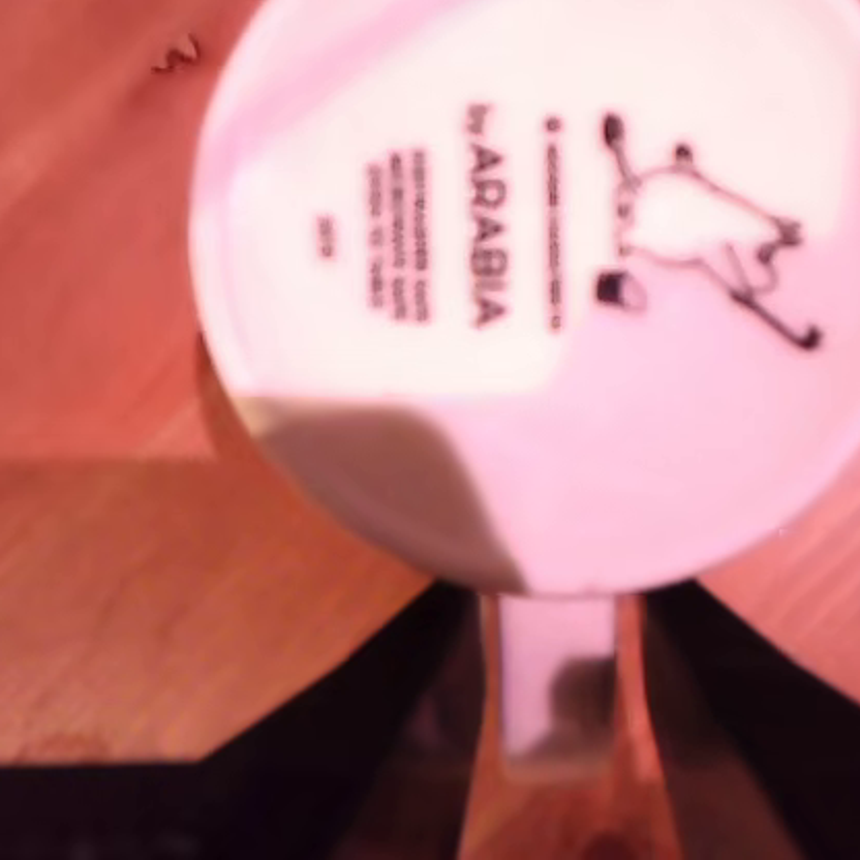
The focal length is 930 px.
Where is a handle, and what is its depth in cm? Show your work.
Position in the image: (557, 685)
Opposite edges: (503, 686), (612, 686)
Size in the image = 612 − 503 = 109 px
True size ≈ 1.3 cm
Distance from the camera = focal length × true size / size in the image = 930 × 1.3 / 109 = 11.1 cm
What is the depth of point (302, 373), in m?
0.087
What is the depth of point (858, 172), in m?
0.089
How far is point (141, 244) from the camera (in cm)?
16.8
